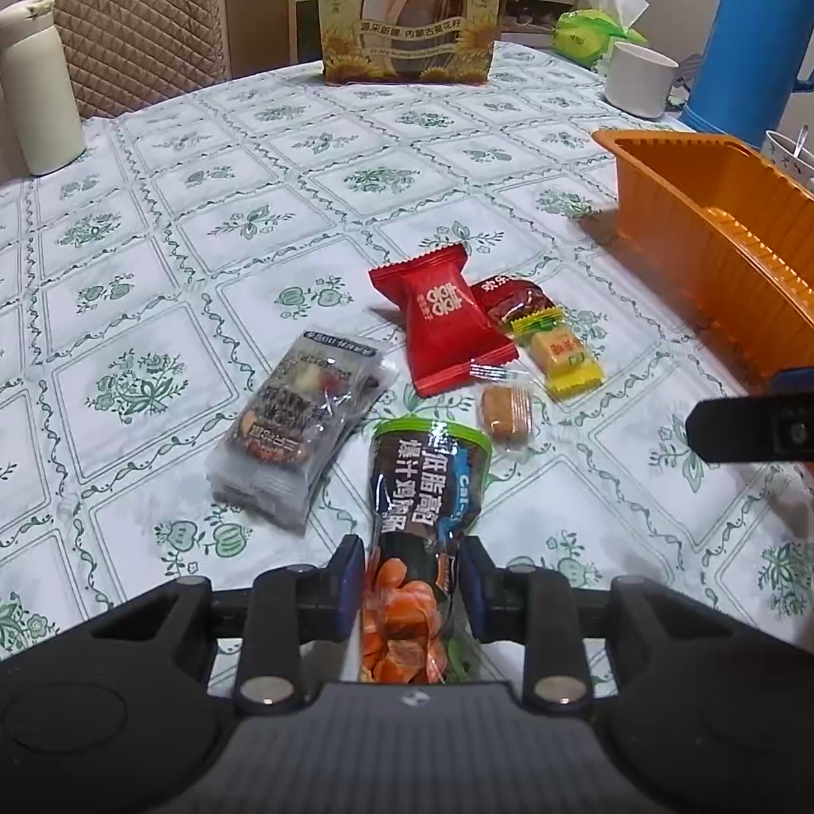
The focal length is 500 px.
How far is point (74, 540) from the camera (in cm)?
16.9
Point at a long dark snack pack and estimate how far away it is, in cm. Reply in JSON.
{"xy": [427, 484], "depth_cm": 15.5}
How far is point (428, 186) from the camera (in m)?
0.322
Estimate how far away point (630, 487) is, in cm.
20.2
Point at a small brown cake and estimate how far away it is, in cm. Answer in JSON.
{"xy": [505, 413], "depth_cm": 20.5}
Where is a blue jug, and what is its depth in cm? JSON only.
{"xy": [756, 68], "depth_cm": 36.8}
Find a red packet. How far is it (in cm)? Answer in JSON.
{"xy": [443, 319], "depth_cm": 21.7}
